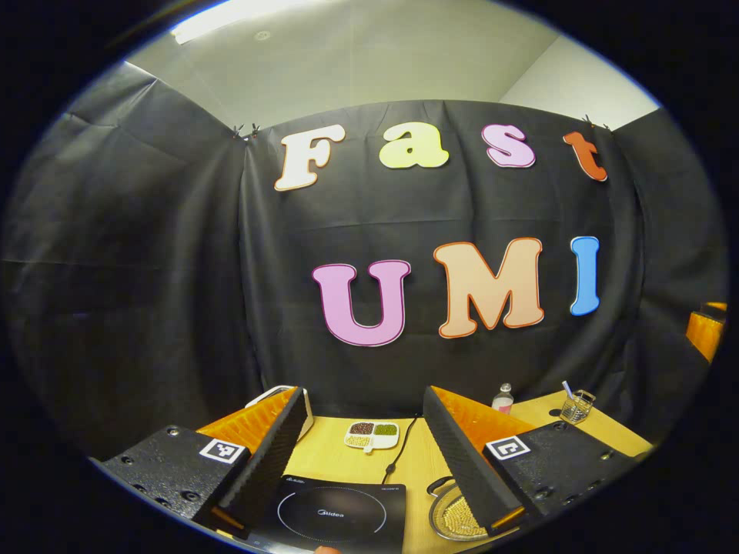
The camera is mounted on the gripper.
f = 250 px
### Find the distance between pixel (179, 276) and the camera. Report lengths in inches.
21.9 inches

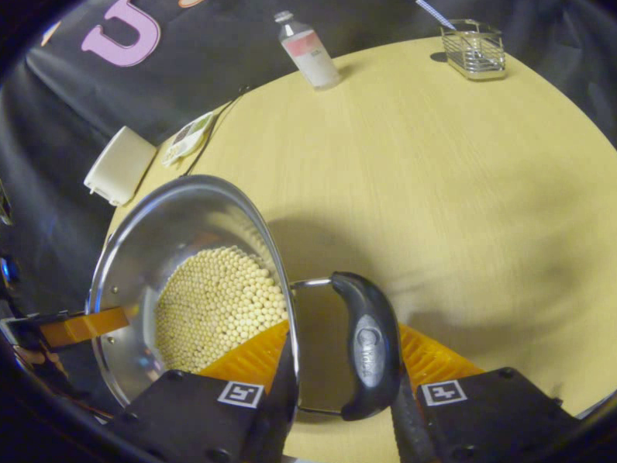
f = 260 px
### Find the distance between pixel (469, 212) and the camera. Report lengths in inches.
7.6 inches

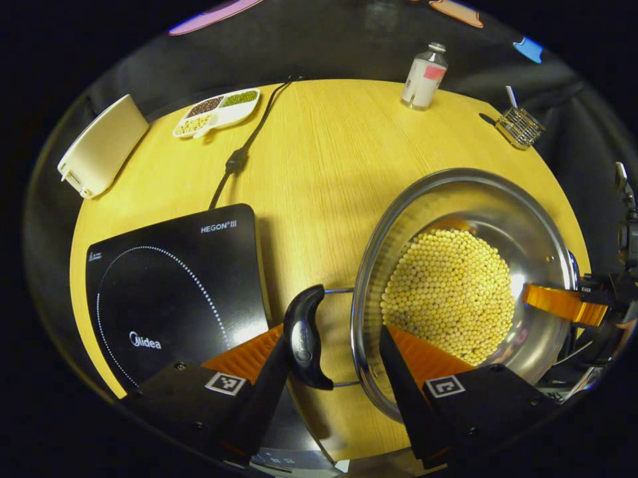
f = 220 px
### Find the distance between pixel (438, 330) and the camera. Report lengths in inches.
6.1 inches

